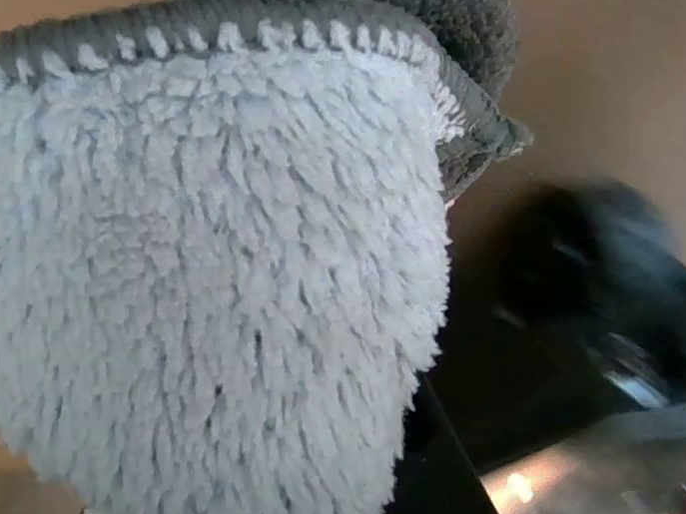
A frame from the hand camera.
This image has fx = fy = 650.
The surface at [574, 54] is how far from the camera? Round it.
49 centimetres
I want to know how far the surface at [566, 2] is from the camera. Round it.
46 centimetres
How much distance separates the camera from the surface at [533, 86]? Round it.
49 centimetres
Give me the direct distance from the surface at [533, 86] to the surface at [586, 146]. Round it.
8 centimetres
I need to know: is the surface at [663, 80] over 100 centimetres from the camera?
no
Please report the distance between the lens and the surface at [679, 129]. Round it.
55 centimetres
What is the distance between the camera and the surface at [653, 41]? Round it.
50 centimetres
